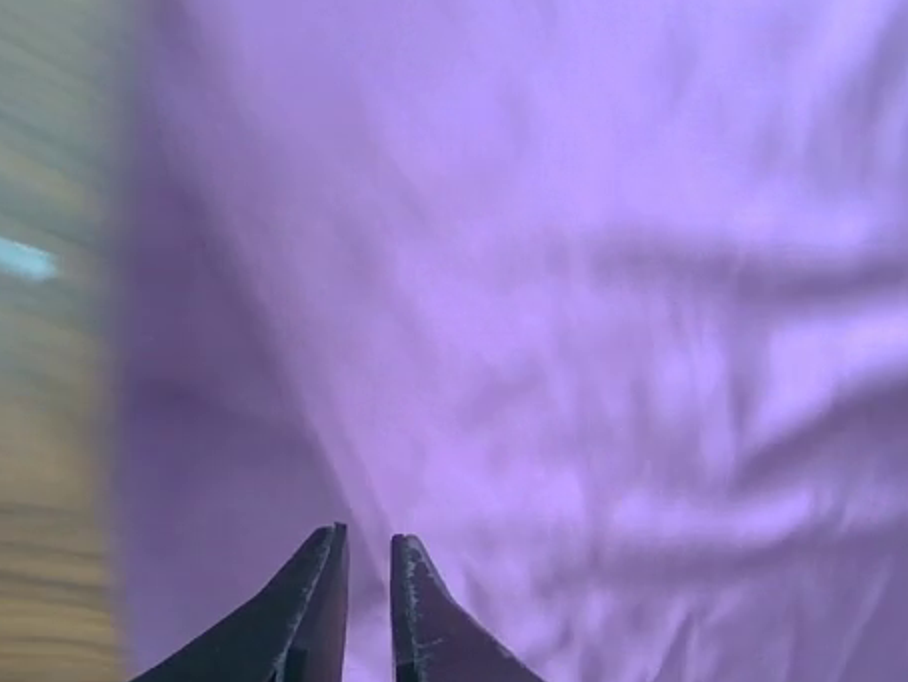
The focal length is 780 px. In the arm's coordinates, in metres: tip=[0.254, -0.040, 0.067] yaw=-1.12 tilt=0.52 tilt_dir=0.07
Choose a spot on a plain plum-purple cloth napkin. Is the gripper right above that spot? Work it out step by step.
Plain plum-purple cloth napkin: at (599, 293)
Going straight down, the gripper lands at: (330, 440)
Gap right in the image ≈ 0.069 m
Gap up in the image ≈ 0.035 m
Image right, in the arm's axes = (cos(yaw), sin(yaw)) = (cos(-1.12), sin(-1.12)) = (0.436, -0.900)
Image up, in the arm's axes = (-sin(yaw), cos(yaw)) = (0.900, 0.436)
Move = gap right × image right + gap up × image up = 0.069 × (0.436, -0.900) + 0.035 × (0.900, 0.436) = (0.062, -0.047) m
Goal = tip + move = (0.254, -0.040) + (0.062, -0.047) = (0.316, -0.087) m
Length of the move = √(0.062² + (-0.047)²) = 0.078 m
Lined up (within 0.02 m)? 0.078 ≥ 0.02, so no
